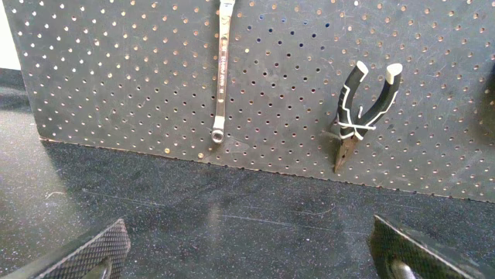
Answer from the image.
What distance is the wrench @ <222, 70> from the camera at, in metres?
Answer: 0.314 m
How far is the pegboard @ <116, 77> beyond where the jaws currently end, along the gripper axis, in metres?
Answer: 0.260 m
by how far is the wrench @ <222, 70> above or below the gripper axis in the wrist cam image
Give it in metres.
Answer: up 0.012 m
